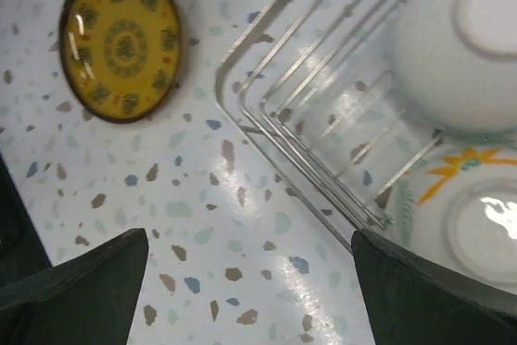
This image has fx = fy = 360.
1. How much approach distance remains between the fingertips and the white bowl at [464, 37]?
104 millimetres
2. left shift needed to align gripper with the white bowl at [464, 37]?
No
